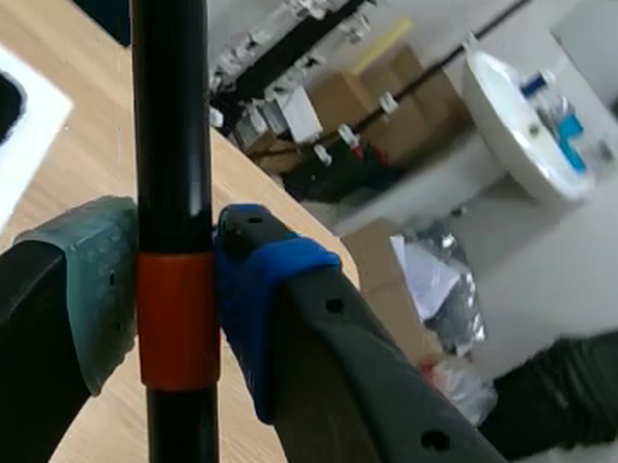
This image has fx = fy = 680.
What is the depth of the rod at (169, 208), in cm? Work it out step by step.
Physical size: about 1.1 cm
Opposite edges: (139, 210), (210, 207)
Size in pixels = sqrt((210 - 139)^2 + (210 - 207)^2) = 71 px
Distance = focal length * physical size / size in pixels = 680 * 1.1 / 71 = 10.5 cm
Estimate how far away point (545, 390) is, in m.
2.144
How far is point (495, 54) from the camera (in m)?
2.449
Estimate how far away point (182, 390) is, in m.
0.107
